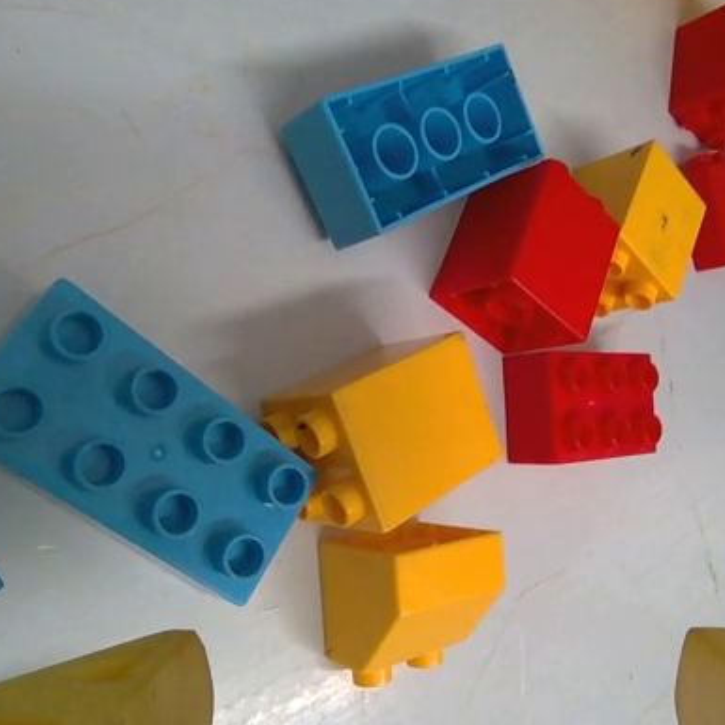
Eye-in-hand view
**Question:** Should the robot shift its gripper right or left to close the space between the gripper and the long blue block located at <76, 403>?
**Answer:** left

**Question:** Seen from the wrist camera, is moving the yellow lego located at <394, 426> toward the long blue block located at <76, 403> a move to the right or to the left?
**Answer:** left

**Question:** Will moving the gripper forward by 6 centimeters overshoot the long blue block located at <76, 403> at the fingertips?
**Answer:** yes

